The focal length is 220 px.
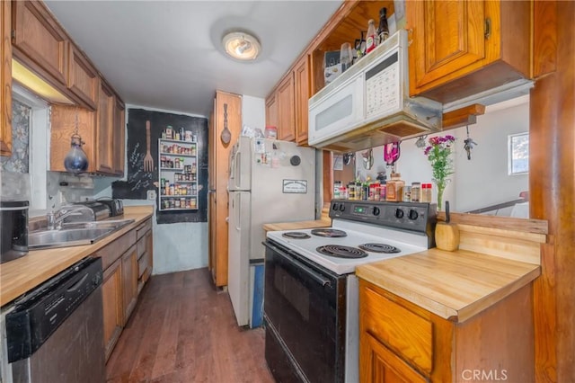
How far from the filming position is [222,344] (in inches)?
67.7

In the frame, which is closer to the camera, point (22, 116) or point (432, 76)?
point (432, 76)

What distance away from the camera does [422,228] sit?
3.59 feet

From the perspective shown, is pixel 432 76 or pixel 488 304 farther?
pixel 432 76

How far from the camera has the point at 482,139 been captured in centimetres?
113

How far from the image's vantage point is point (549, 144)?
32.4 inches

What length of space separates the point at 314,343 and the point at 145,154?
3.26 m

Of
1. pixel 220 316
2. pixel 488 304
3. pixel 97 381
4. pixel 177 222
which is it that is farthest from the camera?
pixel 177 222

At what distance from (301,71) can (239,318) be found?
221cm

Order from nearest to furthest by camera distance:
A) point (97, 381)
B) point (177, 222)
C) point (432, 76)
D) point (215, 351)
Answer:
1. point (432, 76)
2. point (97, 381)
3. point (215, 351)
4. point (177, 222)

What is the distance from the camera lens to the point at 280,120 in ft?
7.72

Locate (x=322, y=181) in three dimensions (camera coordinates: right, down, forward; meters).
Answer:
(0.35, -0.10, 2.19)

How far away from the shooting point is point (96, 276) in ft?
3.84

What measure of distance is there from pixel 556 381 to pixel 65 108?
3.53 meters

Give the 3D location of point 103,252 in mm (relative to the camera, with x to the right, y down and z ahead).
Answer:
(-1174, 388, 1411)

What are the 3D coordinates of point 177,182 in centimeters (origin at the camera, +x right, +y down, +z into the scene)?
(-164, -13, 330)

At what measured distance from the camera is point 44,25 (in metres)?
1.41

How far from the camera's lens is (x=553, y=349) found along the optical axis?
0.79 m

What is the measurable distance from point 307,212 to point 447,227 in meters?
1.23

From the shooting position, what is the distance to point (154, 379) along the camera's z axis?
1.39m

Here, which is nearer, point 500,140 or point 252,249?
point 500,140

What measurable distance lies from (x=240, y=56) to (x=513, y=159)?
1.87 meters

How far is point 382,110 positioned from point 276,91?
1649 millimetres
